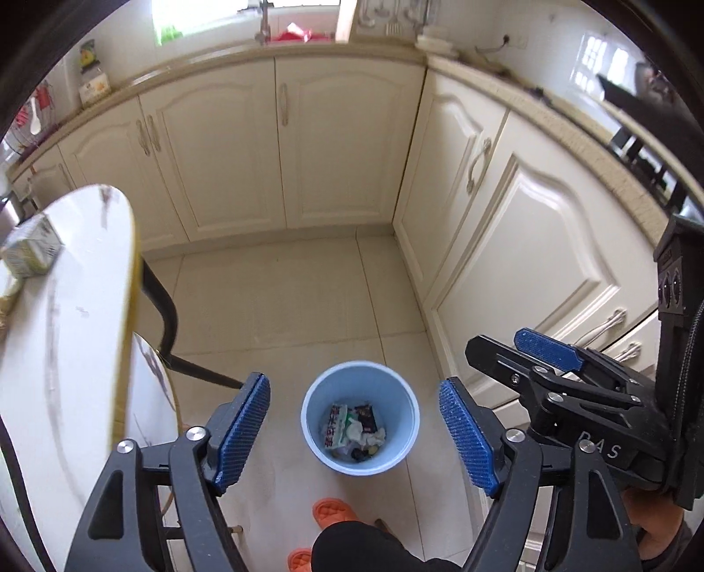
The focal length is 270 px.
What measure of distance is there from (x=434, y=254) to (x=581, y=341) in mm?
493

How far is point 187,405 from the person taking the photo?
2.176 ft

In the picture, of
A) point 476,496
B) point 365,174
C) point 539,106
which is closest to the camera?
point 539,106

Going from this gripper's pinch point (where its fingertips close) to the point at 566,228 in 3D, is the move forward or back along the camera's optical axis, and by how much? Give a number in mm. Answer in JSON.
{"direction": "forward", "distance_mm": 172}

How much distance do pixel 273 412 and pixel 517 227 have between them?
2.281ft

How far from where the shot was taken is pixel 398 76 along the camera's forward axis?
52.1 cm

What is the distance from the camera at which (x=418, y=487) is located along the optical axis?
0.62 m

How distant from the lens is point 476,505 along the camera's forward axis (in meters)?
0.57

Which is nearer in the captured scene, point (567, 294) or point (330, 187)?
point (567, 294)

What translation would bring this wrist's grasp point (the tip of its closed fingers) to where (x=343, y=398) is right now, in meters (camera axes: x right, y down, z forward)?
(-0.021, 0.166, 0.509)

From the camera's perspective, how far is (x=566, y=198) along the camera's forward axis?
288mm

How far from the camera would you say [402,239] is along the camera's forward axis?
3.077ft

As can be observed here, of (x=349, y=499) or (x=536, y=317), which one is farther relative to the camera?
(x=349, y=499)

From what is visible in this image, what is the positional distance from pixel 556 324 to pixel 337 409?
508mm

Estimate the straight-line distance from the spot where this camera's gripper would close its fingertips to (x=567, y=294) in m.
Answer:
0.37

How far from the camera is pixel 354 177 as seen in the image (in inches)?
30.99

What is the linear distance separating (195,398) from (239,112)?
30.43 inches

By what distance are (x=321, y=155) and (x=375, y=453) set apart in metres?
0.80

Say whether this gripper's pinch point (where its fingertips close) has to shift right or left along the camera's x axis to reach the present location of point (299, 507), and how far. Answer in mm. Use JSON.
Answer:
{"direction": "left", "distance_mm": 129}

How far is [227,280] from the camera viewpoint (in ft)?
2.92

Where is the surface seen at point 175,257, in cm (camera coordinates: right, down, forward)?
(-65.1, -20.5, 87.5)

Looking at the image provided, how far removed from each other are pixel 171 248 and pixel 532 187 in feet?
3.45

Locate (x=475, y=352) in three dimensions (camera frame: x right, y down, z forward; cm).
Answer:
(6.9, 2.2, 14.6)

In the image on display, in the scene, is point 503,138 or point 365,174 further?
point 365,174

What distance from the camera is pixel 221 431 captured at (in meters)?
0.07

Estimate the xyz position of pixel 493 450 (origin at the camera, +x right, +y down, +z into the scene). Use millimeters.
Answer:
(41, 40, 68)

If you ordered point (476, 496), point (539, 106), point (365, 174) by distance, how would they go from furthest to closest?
point (365, 174), point (476, 496), point (539, 106)
